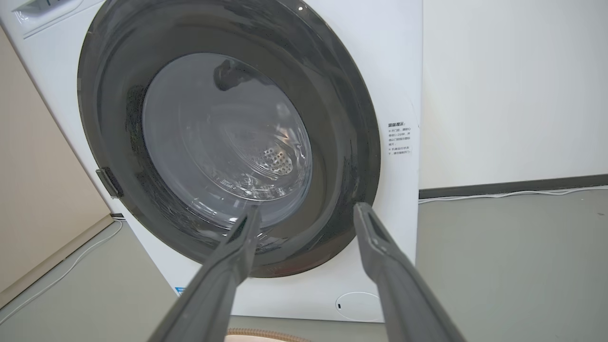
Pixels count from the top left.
please estimate depth for the spot at (387,151)
Tell me briefly. Around 0.293 m.
please estimate depth for the spot at (356,42)
Tell me briefly. Around 0.242 m.
please estimate depth for the spot at (67,35)
Tell me briefly. Around 0.301 m.
Checking: how far is the spot at (387,151) from the spot at (67,35)? Tell me briefly. 0.462 m
